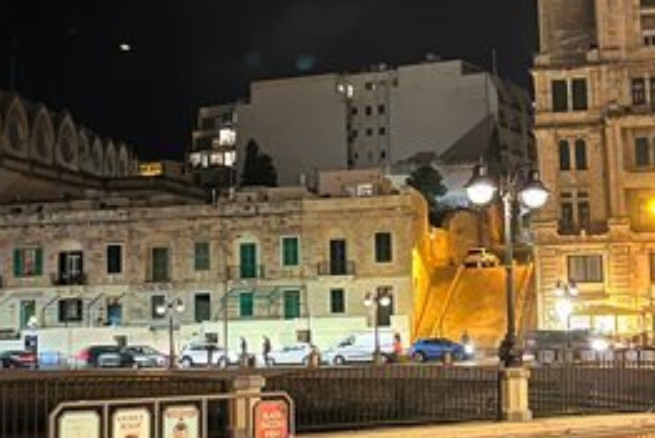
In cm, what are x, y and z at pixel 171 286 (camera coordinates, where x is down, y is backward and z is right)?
(370, -7262, -859)

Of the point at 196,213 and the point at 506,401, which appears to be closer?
the point at 506,401

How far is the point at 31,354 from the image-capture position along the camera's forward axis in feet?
215

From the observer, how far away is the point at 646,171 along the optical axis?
8038 cm

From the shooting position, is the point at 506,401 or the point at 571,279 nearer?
the point at 506,401

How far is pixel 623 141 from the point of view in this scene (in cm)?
8062

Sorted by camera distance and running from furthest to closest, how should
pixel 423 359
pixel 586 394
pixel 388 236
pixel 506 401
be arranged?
pixel 388 236 > pixel 423 359 > pixel 586 394 > pixel 506 401

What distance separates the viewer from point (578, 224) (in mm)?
80222

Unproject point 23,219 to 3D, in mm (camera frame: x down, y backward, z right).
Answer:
(7, -75906, -17541)

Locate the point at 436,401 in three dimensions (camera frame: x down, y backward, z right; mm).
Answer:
(5586, -41112, 3316)

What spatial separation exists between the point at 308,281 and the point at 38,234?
1665cm

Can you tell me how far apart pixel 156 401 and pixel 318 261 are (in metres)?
58.0

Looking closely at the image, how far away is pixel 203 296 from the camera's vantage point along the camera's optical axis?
72.1m

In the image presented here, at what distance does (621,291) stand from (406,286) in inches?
537

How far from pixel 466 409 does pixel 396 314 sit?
101ft

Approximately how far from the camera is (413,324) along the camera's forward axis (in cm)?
6961

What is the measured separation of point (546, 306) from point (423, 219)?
8.71 metres

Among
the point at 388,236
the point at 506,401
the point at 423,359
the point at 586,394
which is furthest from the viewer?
the point at 388,236

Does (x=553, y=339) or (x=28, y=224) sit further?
(x=28, y=224)

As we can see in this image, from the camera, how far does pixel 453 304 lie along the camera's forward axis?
254 feet

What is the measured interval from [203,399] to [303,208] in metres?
58.1

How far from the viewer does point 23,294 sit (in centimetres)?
7541

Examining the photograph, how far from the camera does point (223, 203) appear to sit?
7217 cm
